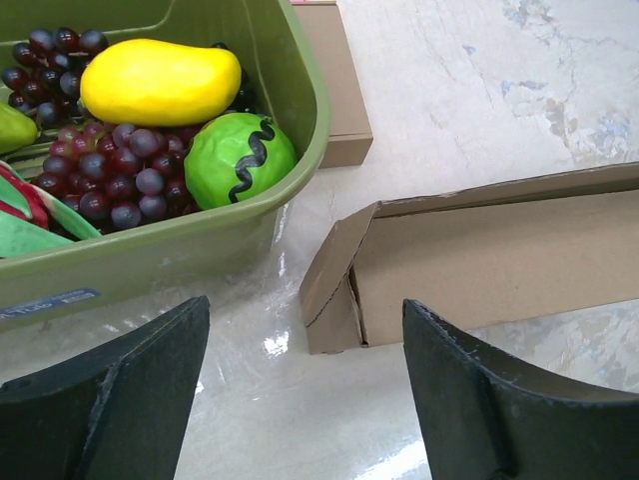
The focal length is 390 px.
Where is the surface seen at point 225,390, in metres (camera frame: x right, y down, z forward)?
(-0.084, 0.122, 0.322)

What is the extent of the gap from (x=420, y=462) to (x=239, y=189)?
10.51 inches

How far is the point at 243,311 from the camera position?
34.7 centimetres

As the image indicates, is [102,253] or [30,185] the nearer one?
[102,253]

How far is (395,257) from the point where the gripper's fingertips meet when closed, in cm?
5.9

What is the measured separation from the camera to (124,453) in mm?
85

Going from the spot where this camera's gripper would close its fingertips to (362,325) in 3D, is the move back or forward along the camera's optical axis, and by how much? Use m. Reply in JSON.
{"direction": "forward", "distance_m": 0.028}

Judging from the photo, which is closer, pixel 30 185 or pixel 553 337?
pixel 30 185

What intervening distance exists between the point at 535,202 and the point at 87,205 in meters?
0.291

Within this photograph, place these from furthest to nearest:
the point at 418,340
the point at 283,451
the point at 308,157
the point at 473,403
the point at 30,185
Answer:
1. the point at 283,451
2. the point at 30,185
3. the point at 308,157
4. the point at 418,340
5. the point at 473,403

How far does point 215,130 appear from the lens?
0.848 ft

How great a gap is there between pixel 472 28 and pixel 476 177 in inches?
9.36

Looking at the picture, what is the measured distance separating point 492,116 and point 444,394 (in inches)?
17.99

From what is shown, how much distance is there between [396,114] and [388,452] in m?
0.350

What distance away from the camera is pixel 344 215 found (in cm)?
39.6

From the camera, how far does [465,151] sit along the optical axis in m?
0.448

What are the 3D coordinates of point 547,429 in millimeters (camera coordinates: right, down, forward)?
(31, 26, 53)

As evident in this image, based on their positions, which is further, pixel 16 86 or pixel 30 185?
pixel 16 86

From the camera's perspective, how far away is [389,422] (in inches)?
13.06

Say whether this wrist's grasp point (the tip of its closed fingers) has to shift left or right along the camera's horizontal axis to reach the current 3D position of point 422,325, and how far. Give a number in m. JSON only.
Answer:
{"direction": "right", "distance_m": 0.038}

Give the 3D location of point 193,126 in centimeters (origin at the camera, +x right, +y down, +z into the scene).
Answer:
(-11.0, -9.6, 32.0)

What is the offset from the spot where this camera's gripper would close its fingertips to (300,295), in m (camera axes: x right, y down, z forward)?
(-0.015, 0.022, 0.202)

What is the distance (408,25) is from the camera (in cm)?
50.9

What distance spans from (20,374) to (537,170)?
546 mm

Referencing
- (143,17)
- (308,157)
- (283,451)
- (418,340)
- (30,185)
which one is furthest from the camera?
(143,17)

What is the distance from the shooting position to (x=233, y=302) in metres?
0.349

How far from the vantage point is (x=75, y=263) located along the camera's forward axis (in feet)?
0.621
